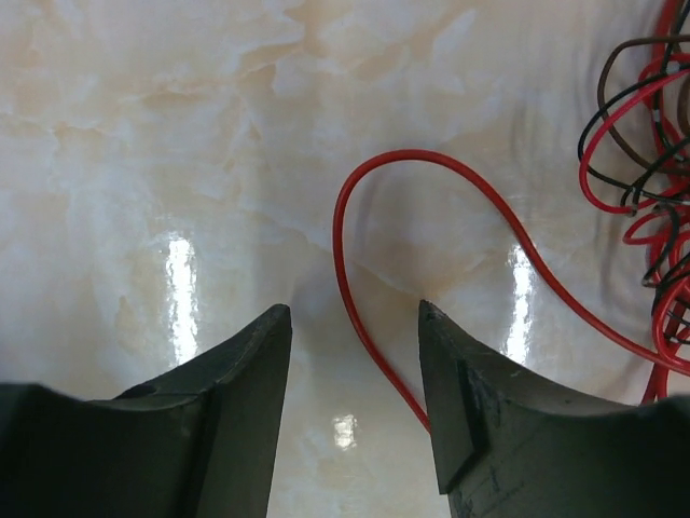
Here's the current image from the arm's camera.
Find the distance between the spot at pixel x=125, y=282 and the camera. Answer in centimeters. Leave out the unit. 16.0
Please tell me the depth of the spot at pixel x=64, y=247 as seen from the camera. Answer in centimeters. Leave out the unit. 16.0
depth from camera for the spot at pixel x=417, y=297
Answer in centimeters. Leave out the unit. 15.1
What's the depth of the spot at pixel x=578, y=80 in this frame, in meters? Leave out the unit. 0.135
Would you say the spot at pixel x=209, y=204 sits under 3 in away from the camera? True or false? False
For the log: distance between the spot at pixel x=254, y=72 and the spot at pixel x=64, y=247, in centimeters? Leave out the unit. 9.9
